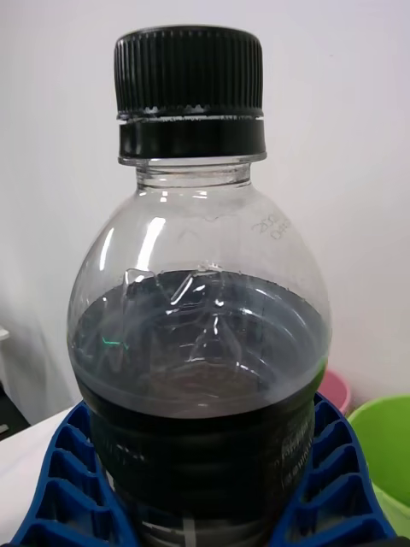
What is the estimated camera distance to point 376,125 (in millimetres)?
328

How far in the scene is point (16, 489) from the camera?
2.076 feet

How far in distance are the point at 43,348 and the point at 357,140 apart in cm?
147.6

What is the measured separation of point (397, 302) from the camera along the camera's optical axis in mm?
355

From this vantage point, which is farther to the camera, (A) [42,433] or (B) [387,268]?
(A) [42,433]

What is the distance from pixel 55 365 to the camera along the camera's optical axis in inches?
55.53

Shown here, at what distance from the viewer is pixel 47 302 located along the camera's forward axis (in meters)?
1.267

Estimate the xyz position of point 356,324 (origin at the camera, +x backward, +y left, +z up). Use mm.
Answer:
(-396, -184, -57)

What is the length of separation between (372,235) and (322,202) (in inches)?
2.70

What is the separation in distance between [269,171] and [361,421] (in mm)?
307

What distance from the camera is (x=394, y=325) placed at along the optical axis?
36.4 centimetres

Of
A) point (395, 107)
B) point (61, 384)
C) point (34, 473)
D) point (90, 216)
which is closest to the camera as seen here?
point (395, 107)

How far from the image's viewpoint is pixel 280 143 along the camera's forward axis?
411 mm

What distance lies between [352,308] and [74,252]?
78.4 cm

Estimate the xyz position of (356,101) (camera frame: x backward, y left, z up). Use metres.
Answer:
(-0.335, -0.156, 0.176)

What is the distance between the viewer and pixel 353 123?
1.125ft

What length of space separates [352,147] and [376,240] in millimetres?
102

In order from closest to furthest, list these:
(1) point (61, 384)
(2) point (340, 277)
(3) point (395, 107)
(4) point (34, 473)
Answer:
(3) point (395, 107), (2) point (340, 277), (4) point (34, 473), (1) point (61, 384)

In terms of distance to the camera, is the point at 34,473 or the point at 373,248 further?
the point at 34,473

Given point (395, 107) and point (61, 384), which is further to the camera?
point (61, 384)

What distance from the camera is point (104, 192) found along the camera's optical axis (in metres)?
0.760

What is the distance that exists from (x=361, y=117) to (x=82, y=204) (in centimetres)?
69.0

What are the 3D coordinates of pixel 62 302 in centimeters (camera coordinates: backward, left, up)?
(-114.2, 47.3, -8.9)
